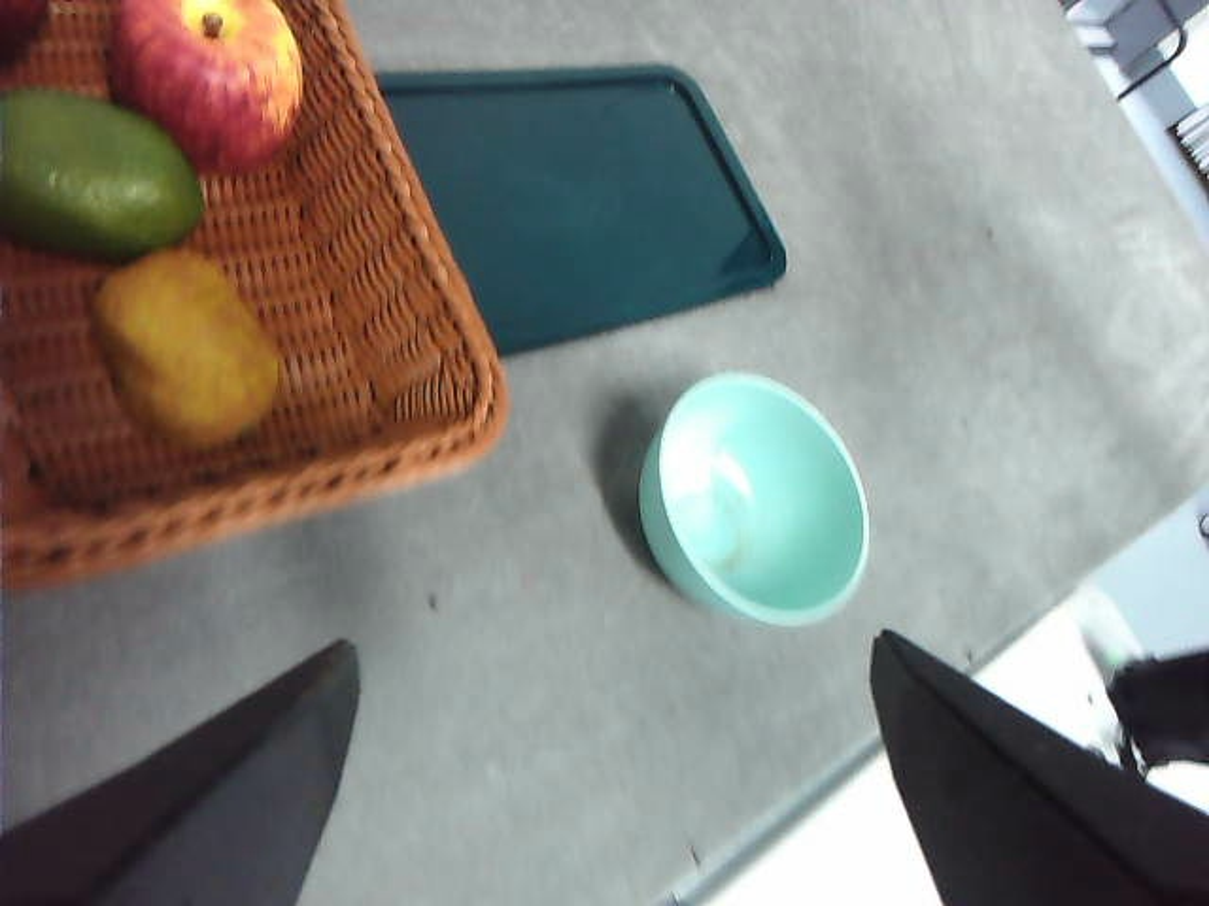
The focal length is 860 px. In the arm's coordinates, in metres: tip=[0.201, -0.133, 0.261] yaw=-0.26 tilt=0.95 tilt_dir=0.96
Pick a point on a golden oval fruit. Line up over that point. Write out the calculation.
Golden oval fruit: pixel (187, 350)
Where the gripper would land: (339, 829)
Offset right in the image ≈ -0.084 m
Offset up in the image ≈ 0.142 m
Image right, in the arm's axes = (cos(yaw), sin(yaw)) = (cos(-0.26), sin(-0.26)) = (0.966, -0.257)
Image up, in the arm's axes = (-sin(yaw), cos(yaw)) = (0.257, 0.966)
Move = offset right × image right + offset up × image up = -0.084 × (0.966, -0.257) + 0.142 × (0.257, 0.966) = (-0.045, 0.159) m
New position = tip + move = (0.201, -0.133) + (-0.045, 0.159) = (0.156, 0.026) m
Distance to move = √((-0.045)² + 0.159²) = 0.165 m
Lined up before the move (within 0.02 m)? 0.165 ≥ 0.02, so no
